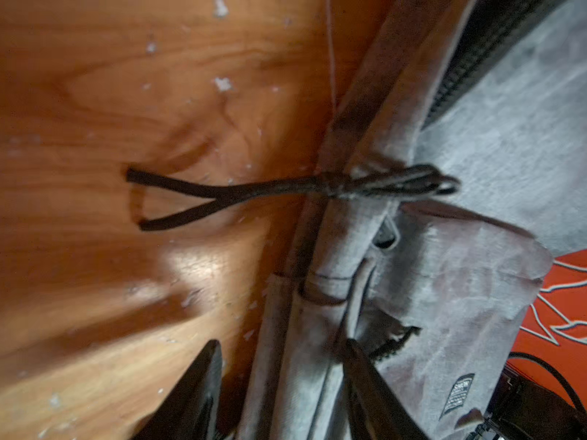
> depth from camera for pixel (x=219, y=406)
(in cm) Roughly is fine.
Somewhere near 13 cm.
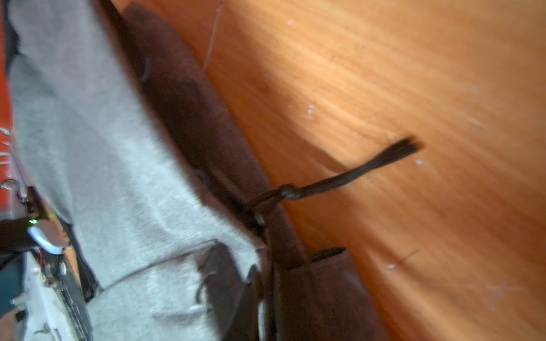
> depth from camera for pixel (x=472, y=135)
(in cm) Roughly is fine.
Somewhere near 8 cm.
